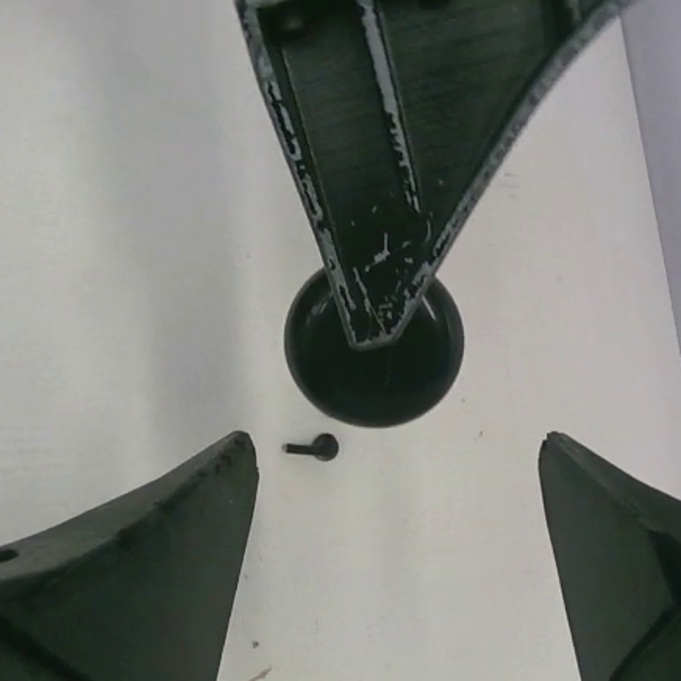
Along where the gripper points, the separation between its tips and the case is 2 cm.
